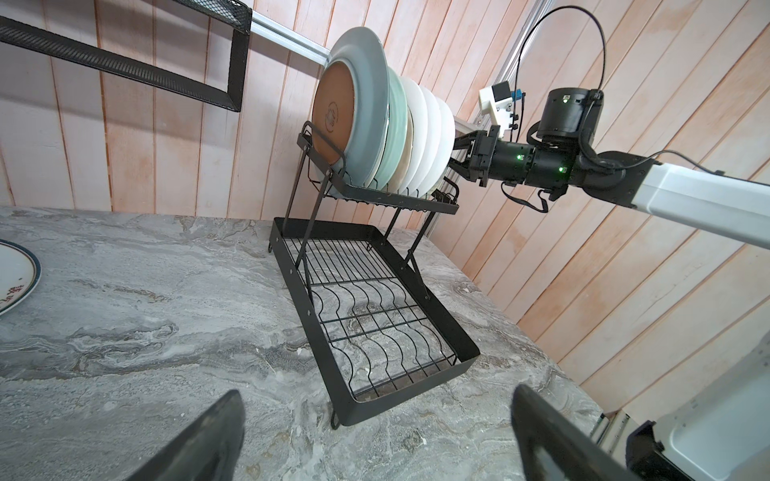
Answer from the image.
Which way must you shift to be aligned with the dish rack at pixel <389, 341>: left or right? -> right
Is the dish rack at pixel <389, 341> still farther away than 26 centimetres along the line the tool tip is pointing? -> yes
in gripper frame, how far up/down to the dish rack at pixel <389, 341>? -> down: 29.7 centimetres
